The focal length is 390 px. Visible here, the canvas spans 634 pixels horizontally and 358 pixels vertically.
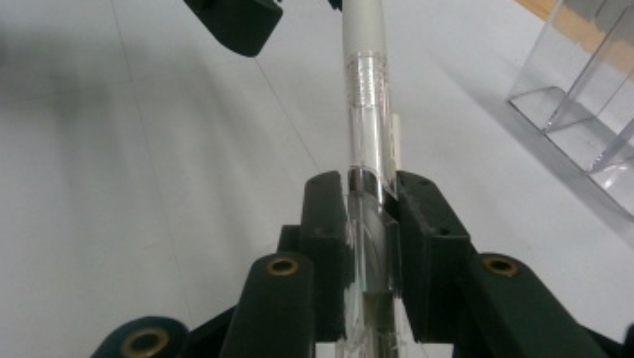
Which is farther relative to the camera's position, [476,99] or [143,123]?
[476,99]

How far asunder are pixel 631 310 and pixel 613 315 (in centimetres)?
1.1

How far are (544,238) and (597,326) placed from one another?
51 millimetres

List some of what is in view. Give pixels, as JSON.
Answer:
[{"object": "pen", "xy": [368, 148]}]

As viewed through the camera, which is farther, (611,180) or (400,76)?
(400,76)

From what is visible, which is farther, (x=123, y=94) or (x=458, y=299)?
(x=123, y=94)

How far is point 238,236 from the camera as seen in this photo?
0.688ft

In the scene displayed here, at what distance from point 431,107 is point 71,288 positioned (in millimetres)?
249

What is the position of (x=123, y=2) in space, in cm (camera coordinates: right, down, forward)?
(-17.1, -15.6, 35.3)

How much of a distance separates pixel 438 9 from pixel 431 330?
1.256 feet

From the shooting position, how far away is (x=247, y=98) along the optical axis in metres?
0.283

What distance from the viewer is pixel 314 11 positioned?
1.210 ft

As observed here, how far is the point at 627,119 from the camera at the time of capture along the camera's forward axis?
0.217 metres

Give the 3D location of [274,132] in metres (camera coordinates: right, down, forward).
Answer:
(-0.028, -0.031, 0.262)

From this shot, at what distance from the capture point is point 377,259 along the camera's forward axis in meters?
0.077

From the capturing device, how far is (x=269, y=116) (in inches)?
10.70

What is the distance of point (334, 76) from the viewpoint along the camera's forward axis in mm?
306

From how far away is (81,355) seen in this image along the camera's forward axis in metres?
0.168
